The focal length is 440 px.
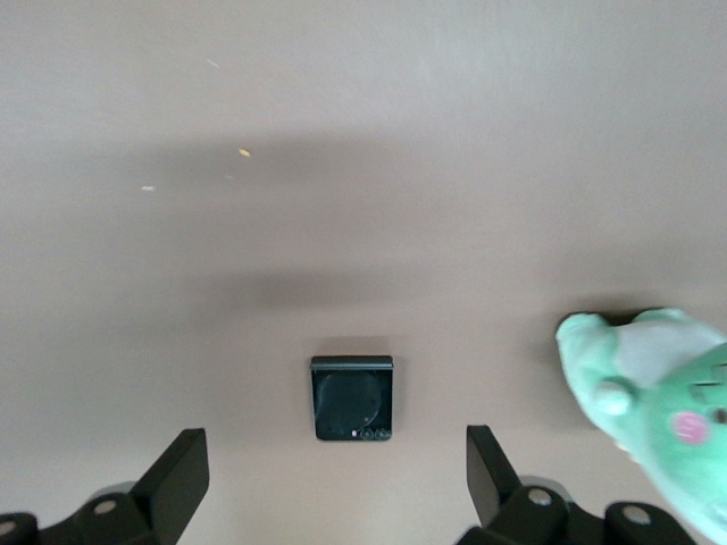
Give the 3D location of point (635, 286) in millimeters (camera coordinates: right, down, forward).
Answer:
(217, 10, 352)

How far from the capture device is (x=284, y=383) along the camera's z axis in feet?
1.285

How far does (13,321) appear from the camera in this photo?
1.219 ft

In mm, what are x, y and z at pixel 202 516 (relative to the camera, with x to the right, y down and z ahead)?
(-170, 252, 453)

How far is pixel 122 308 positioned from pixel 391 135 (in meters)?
0.261

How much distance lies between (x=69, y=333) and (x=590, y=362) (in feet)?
1.383

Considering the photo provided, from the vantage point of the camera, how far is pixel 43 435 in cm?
41.7

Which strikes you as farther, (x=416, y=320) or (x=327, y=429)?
(x=327, y=429)

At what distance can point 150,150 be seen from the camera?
0.318 metres

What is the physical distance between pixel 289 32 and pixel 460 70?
0.117 meters

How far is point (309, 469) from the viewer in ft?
1.404

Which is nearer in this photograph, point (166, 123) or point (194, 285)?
point (166, 123)

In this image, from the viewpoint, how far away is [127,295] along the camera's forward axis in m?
0.361

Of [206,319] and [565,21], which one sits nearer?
[565,21]

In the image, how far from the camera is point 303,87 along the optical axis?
11.87 inches

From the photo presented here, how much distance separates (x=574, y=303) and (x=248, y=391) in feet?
0.953

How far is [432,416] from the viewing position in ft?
1.320
